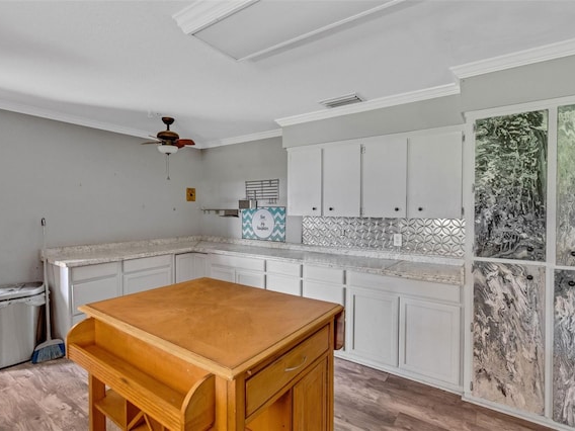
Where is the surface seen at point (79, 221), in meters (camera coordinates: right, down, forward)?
(-2.40, 0.06, 3.62)

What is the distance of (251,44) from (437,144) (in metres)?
1.77

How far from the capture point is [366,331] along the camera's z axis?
2.72m

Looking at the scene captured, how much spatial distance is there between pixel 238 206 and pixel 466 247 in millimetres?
3029

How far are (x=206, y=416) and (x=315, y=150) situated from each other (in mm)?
2829

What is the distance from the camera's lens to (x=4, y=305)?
2.77 m

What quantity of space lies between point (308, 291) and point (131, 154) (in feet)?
9.60

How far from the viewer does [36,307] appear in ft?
9.74

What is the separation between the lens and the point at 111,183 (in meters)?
3.90

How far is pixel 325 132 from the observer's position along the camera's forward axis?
3320 mm

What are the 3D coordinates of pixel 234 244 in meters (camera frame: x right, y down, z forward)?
(-0.77, 0.42, 4.49)

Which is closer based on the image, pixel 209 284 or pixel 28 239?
pixel 209 284

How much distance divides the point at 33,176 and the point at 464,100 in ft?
13.4

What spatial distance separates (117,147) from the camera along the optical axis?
13.0ft

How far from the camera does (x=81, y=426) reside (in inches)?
79.5

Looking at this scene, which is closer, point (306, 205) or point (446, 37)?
point (446, 37)

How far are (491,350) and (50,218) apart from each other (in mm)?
4293

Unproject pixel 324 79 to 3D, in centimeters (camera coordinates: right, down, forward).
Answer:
(29, -107, 244)

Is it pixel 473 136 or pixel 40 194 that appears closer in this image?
pixel 473 136

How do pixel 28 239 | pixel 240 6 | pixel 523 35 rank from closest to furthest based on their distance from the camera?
pixel 240 6, pixel 523 35, pixel 28 239

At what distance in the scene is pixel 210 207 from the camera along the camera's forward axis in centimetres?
487

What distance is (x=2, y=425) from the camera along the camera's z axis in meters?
2.04

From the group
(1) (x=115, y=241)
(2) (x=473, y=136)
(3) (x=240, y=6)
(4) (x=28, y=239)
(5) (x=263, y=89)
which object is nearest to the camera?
(3) (x=240, y=6)
